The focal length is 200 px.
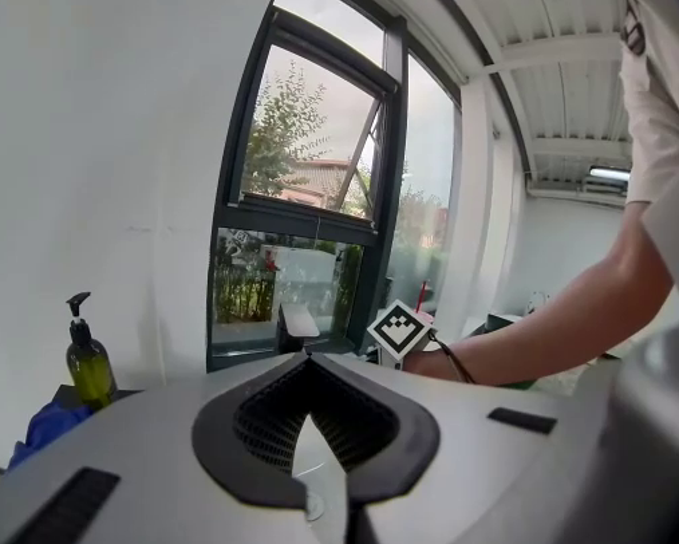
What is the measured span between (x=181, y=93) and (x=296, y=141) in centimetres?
53.6

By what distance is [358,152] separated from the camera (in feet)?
2.94

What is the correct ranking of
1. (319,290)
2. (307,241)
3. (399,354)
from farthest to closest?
(319,290) → (307,241) → (399,354)

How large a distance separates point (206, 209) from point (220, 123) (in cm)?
16.9

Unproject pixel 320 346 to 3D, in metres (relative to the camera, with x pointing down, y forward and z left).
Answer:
(0.401, 1.056, 0.094)

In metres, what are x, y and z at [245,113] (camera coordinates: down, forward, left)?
(-0.513, 0.493, 0.287)

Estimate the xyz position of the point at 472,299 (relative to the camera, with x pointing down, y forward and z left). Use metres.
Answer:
(0.226, 1.501, -1.054)

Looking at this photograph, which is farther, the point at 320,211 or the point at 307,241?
the point at 307,241

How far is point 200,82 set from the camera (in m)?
0.23

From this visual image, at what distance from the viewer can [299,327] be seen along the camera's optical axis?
252 millimetres

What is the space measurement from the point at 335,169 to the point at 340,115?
270mm

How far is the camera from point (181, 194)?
0.900ft

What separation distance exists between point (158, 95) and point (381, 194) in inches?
36.49

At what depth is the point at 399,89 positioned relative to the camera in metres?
0.83

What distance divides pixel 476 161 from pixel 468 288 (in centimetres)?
95.4

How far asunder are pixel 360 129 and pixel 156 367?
46.93 inches

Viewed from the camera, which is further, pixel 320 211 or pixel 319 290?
pixel 319 290

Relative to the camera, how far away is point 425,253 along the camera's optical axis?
1.60m

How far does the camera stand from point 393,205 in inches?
37.46

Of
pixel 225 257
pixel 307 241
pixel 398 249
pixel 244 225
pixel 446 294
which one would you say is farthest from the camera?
pixel 446 294

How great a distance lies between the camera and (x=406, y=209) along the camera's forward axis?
1294 millimetres

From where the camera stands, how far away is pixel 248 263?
766mm
